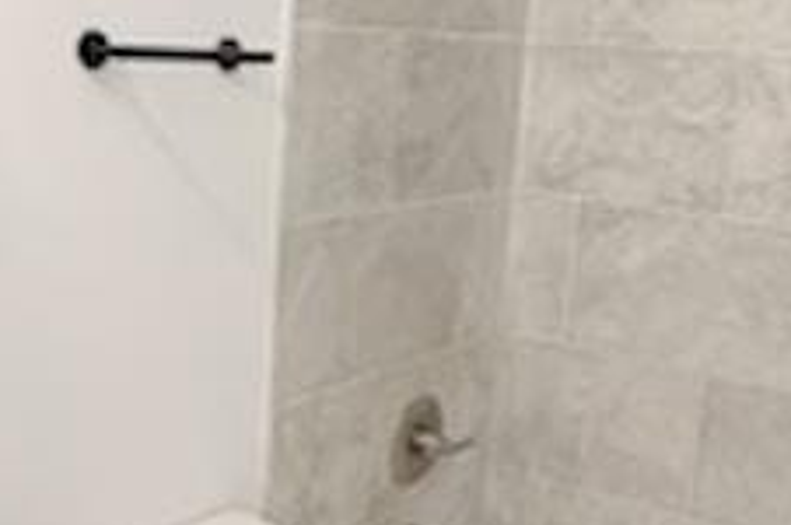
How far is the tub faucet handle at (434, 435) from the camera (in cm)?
226.6
